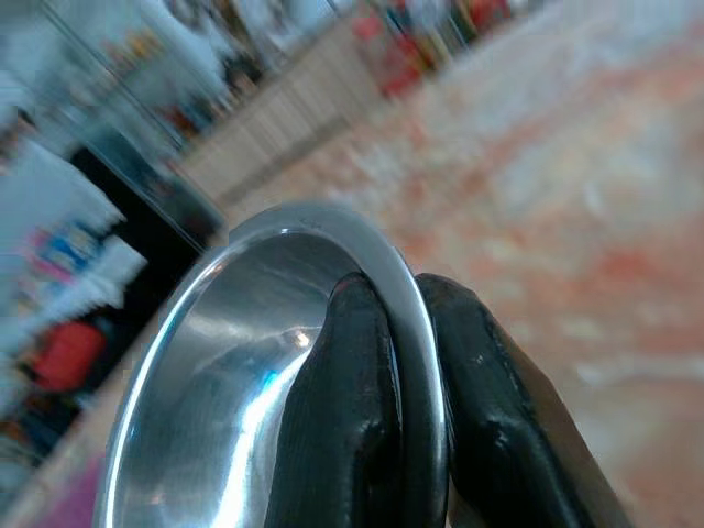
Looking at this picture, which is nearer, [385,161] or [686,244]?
[686,244]

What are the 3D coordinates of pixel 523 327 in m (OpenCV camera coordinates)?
(0.094, 0.037, 0.244)

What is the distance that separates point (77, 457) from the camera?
534 mm

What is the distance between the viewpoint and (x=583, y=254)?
0.831ft

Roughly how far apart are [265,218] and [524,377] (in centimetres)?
8.8

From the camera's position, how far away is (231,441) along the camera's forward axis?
0.147 meters

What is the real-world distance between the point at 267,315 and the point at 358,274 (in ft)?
0.209

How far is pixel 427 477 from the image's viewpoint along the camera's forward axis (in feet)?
0.204

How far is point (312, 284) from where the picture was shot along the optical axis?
134mm

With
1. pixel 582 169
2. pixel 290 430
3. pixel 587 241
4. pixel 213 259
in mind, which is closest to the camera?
pixel 290 430

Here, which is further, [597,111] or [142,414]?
[597,111]

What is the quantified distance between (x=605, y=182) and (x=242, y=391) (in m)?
0.260

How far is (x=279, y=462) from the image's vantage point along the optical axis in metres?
0.059

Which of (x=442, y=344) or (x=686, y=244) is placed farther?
(x=686, y=244)

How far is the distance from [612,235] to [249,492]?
0.746 feet

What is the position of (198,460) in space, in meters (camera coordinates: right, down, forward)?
(-0.049, 0.064, 0.143)

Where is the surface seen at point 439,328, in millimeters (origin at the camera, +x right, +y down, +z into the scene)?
(15, 11, 73)

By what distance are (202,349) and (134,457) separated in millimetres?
37

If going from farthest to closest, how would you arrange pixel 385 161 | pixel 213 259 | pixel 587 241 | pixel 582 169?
pixel 385 161
pixel 582 169
pixel 587 241
pixel 213 259

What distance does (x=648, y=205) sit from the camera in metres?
0.249

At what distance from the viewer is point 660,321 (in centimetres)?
19.7

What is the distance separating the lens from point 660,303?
0.203m

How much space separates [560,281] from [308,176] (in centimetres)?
61.1
